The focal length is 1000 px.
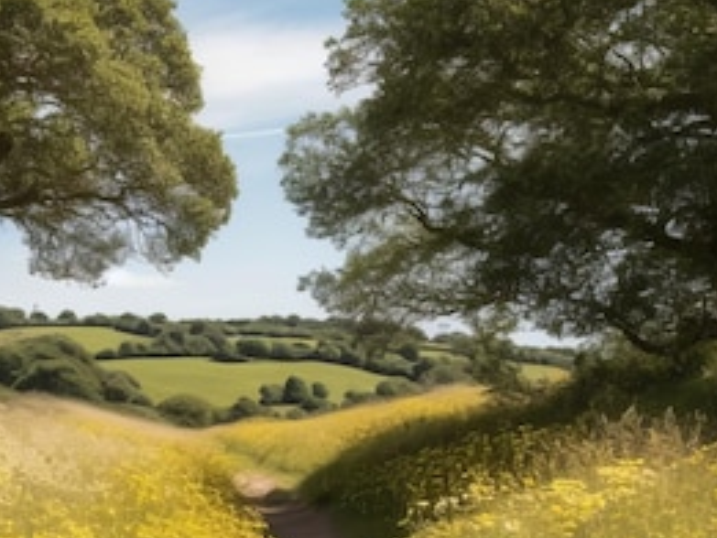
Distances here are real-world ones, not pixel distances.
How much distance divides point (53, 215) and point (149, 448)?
9.36m

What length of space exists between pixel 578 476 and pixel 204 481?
851 cm

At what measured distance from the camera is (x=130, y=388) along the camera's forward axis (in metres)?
48.7

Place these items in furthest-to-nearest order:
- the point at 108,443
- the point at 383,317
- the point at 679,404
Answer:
1. the point at 383,317
2. the point at 679,404
3. the point at 108,443

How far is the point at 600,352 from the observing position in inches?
872

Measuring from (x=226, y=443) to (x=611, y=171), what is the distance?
20924 mm

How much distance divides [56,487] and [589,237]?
11.0 meters

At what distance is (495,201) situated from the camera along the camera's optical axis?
1836cm

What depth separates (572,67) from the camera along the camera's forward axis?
18041 mm

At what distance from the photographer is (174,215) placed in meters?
24.4

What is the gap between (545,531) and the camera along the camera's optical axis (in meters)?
8.17

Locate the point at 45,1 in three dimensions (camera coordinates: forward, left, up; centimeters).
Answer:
(1809, 575, 490)

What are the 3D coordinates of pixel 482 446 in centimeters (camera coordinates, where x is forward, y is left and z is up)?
(1735, -208, -306)

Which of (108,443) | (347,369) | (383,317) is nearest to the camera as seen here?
(108,443)

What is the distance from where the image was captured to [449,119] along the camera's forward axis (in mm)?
19033

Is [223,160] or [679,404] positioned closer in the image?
[679,404]

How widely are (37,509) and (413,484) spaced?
888 centimetres

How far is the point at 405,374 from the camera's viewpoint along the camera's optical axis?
64.7 m

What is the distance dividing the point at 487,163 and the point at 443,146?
0.97 meters

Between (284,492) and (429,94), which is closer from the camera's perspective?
(429,94)

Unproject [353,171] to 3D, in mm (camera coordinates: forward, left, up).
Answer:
(20599, 163, 1955)

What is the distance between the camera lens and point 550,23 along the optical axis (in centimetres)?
1723
